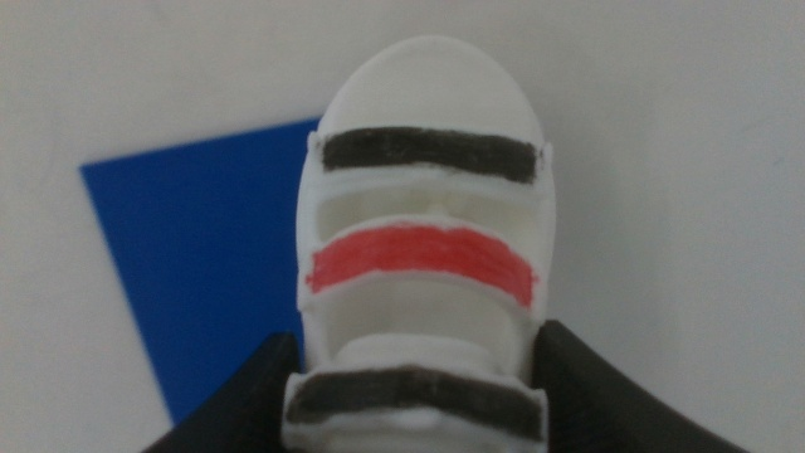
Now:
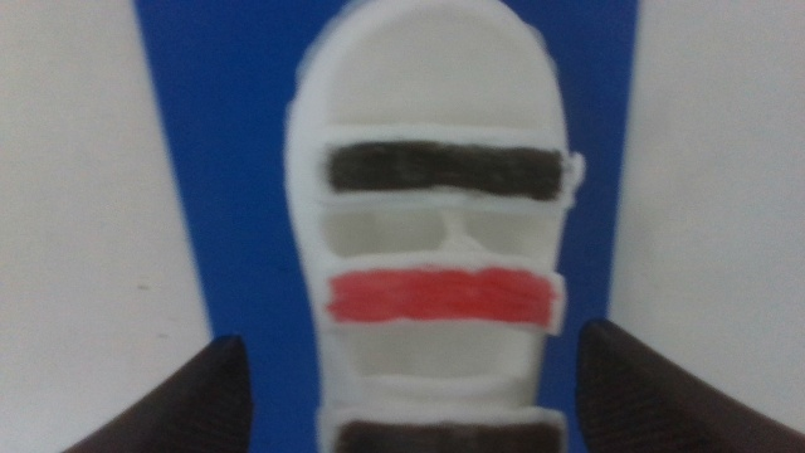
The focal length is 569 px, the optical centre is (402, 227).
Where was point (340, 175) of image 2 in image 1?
moved
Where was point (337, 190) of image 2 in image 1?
moved
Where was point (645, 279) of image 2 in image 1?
hidden
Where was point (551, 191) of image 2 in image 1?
moved
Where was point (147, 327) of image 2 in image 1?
out of view
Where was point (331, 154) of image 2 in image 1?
moved
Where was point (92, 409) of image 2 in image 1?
out of view
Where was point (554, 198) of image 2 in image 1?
moved
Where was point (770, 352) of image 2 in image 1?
out of view
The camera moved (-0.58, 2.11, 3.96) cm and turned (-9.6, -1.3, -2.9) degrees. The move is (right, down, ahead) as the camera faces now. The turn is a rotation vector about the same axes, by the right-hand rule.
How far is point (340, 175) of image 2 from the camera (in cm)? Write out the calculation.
Same point in image 1: it moved, so can't triangulate
Estimated depth ≈ 10.1 cm
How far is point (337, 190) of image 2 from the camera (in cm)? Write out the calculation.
Same point in image 1: it moved, so can't triangulate
Estimated depth ≈ 10.1 cm
